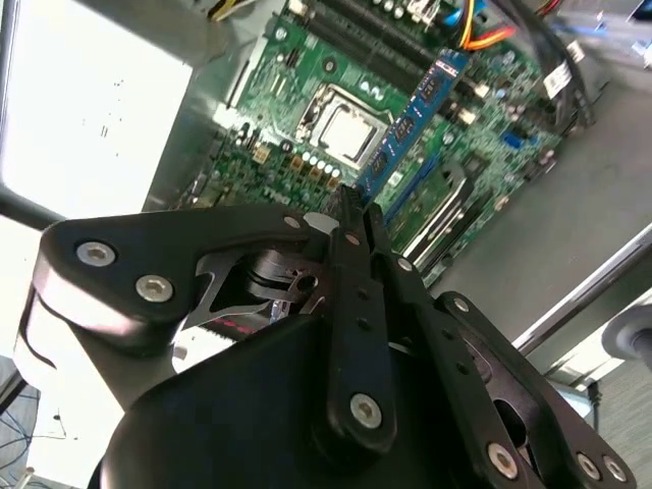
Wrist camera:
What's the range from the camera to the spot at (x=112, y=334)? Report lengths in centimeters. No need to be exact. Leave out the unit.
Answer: 7
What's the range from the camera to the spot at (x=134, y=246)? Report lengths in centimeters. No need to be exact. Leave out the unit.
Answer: 8
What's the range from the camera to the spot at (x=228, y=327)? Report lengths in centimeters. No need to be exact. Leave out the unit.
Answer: 26
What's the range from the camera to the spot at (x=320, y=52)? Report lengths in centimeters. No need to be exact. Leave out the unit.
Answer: 31
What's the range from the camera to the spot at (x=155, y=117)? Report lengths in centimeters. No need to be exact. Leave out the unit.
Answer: 20
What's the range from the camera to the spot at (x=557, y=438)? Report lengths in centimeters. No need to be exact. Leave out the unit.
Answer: 9
